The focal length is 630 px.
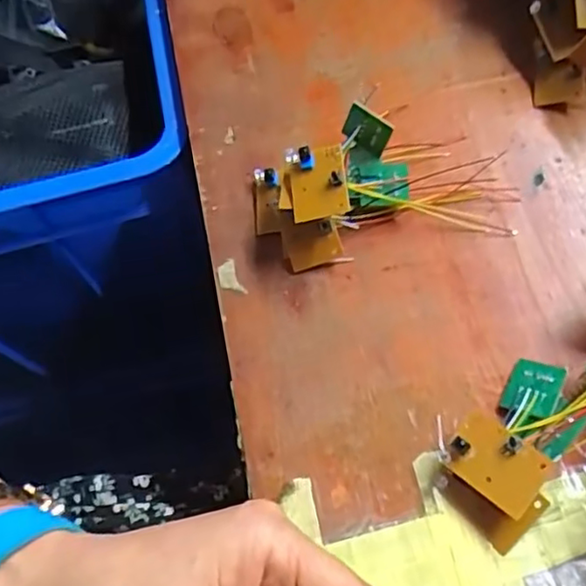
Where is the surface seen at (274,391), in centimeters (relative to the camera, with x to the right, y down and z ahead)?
(-0.9, 5.1, 33.3)

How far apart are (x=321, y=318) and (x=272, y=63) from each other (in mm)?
218

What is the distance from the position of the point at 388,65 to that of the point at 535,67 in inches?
4.05

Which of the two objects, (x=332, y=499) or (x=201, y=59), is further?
(x=201, y=59)

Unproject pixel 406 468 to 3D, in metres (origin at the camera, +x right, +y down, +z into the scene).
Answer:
(0.055, 0.084, 0.306)

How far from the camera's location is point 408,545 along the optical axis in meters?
0.289

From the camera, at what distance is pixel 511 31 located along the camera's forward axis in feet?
1.463

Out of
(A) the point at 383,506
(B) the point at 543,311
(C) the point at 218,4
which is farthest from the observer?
(C) the point at 218,4

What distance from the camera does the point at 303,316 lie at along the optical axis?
354mm

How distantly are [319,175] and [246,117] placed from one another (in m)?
0.112

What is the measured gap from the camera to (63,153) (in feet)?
1.633

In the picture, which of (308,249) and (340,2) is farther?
(340,2)

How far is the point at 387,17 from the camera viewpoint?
1.588ft

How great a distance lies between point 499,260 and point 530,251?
19mm

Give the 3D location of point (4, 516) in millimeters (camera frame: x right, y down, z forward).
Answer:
(-104, 80, 235)

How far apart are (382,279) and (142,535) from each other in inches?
7.58

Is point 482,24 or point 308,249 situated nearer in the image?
point 308,249

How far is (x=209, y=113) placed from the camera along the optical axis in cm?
44.2

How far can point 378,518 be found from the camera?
29.7cm

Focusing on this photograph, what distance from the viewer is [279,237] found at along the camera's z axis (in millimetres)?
379

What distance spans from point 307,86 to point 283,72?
27 millimetres

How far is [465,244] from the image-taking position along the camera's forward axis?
0.363m

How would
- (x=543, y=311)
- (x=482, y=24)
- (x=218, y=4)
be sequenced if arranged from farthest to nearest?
(x=218, y=4)
(x=482, y=24)
(x=543, y=311)
